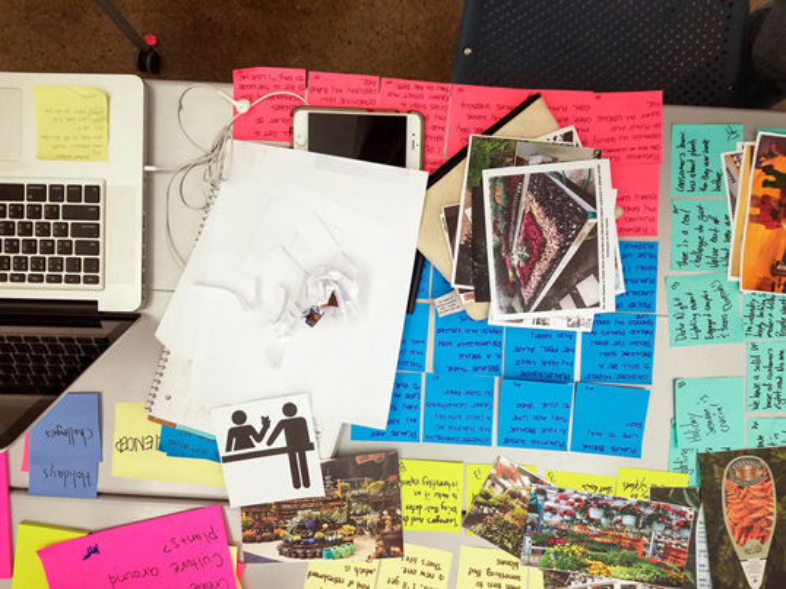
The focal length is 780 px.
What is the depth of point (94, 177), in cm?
76.8
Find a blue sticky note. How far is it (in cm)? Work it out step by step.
Location: (608, 420)
Endpoints: (573, 424), (646, 414)
Span in pixels = sqrt((646 - 573)**2 + (424 - 414)**2) = 74 px
True span ~ 7.6 cm
Distance = focal length * true span / span in pixels = 780 * 7.6 / 74 = 80.1 cm
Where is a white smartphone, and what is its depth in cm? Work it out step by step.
Location: (361, 135)
Endpoints: (292, 126), (422, 142)
Span in pixels = sqrt((422 - 292)**2 + (142 - 126)**2) = 131 px
True span ~ 13.2 cm
Distance = focal length * true span / span in pixels = 780 * 13.2 / 131 = 78.6 cm
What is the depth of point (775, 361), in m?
0.800
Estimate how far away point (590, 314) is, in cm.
78.5
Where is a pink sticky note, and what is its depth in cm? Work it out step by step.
Location: (478, 111)
Endpoints: (447, 132), (532, 91)
Span in pixels = sqrt((532 - 447)**2 + (132 - 91)**2) = 94 px
True span ~ 9.6 cm
Distance = focal length * true span / span in pixels = 780 * 9.6 / 94 = 79.7 cm
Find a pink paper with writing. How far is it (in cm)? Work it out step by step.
Location: (424, 105)
Endpoints: (392, 78), (444, 154)
Span in pixels = sqrt((444 - 392)**2 + (154 - 78)**2) = 92 px
True span ~ 9.4 cm
Distance = focal length * true span / span in pixels = 780 * 9.4 / 92 = 79.7 cm
